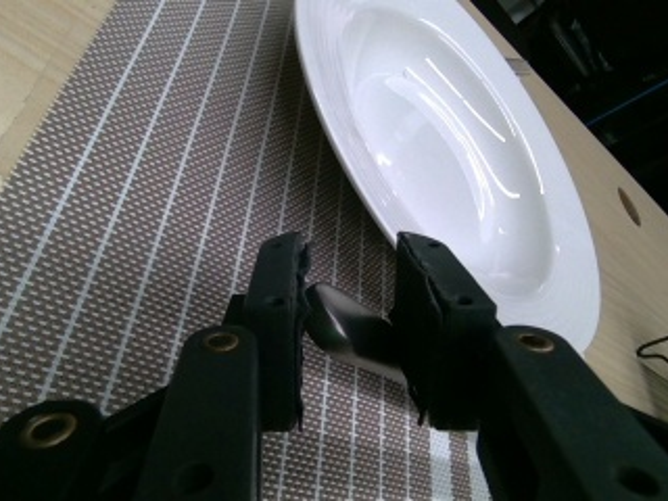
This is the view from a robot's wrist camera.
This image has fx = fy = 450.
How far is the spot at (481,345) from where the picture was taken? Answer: 0.078m
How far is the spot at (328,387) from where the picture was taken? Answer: 0.145m
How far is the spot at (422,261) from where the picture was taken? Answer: 0.092m
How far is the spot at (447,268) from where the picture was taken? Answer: 0.090m
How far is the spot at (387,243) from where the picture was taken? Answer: 0.195m
